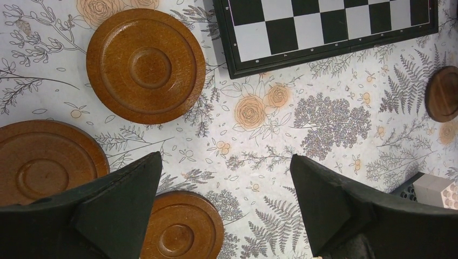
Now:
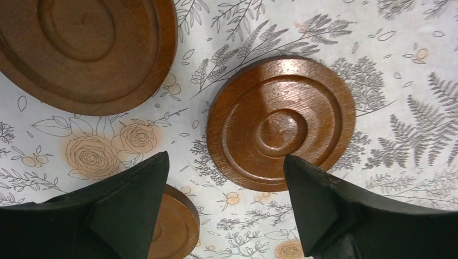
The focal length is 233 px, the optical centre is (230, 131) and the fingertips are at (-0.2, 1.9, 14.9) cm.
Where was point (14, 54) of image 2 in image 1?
out of view
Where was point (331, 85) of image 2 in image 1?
[204, 208]
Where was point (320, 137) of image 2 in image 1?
[202, 241]
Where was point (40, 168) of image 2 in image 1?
out of view
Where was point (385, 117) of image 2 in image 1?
[245, 223]
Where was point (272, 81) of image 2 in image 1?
[168, 207]
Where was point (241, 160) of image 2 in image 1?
out of view
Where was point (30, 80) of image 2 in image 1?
out of view
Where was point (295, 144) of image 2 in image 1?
[188, 246]
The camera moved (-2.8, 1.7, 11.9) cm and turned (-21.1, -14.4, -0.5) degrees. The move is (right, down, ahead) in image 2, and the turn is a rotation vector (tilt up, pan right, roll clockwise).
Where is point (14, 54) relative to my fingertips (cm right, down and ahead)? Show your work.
Same point in image 1: out of view, so can't triangulate
Depth ≈ 13.2 cm
Right of the camera ≈ -12.4 cm
Down from the camera ≈ -4.5 cm
From the fingertips = (right, down, depth) - fingertips = (-12.4, -4.5, 13.2) - (-0.2, 1.9, 14.9) = (-12.2, -6.4, -1.7) cm
Would closing now pinch that exact spot? no
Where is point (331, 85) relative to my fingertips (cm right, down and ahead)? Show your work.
Same point in image 1: (204, 208)
Lens distortion: small
Corrected for the turn = (204, 208) rotated by (21.1, 14.4, 0.5) degrees = (263, 119)
Shift in x = 263 - 331 = -68 px
Pixels from centre = 263 - 230 = 33 px
Depth = (focal length · move right - pixels from centre · move ahead) / shift = (233 · (-2.8) - 33 · 11.9) / (-68) = (-652.4 - 392.7) / (-68) = -1045.1 / (-68) = 15.4 cm
Right of the camera = (x - centre x) · depth / focal length = (331 - 230) · 15.4 / 233 = 6.7 cm
Down from the camera = (y - centre y) · depth / focal length = (85 - 131) · 15.4 / 233 = -3.0 cm
From the fingertips = (right, down, depth) - fingertips = (6.7, -3.0, 15.4) - (-0.2, 1.9, 14.9) = (6.9, -4.9, 0.5) cm
Would closing now pinch that exact spot? no
